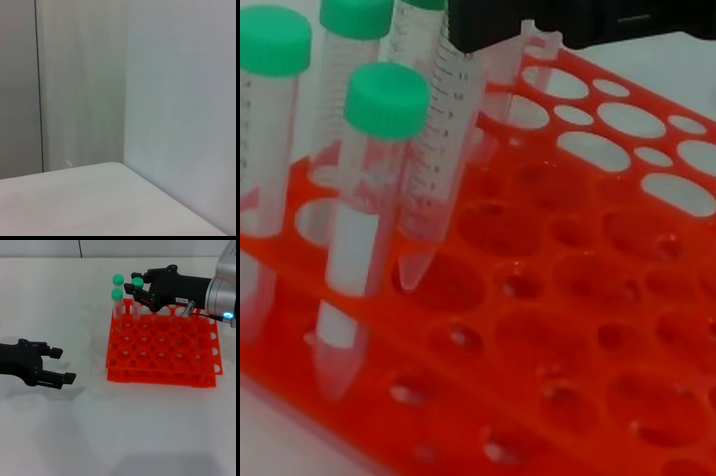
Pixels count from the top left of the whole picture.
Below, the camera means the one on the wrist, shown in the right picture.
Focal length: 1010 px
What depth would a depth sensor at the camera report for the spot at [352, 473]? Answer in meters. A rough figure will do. 0.28 m
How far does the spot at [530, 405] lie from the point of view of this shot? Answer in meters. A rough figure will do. 0.24 m
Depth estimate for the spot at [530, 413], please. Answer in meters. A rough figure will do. 0.24 m
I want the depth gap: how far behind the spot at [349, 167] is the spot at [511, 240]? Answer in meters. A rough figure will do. 0.07 m
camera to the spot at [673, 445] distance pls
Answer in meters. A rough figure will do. 0.26 m
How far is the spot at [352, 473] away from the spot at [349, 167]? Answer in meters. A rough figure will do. 0.09 m
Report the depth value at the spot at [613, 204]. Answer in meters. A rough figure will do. 0.33 m
